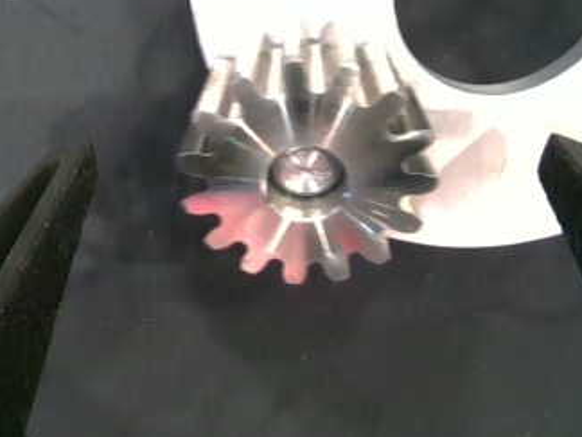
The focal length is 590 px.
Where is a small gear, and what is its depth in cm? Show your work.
Position in the image: (311, 133)
Endpoints: (186, 173), (432, 139)
Size in the image = √((432 − 186)² + (173 − 139)²) = 248 px
True size ≈ 4.6 cm
Depth = focal length × true size / size in the image = 590 × 4.6 / 248 = 10.9 cm
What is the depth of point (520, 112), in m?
0.14
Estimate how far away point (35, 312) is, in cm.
9.3
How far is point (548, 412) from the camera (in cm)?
19.6
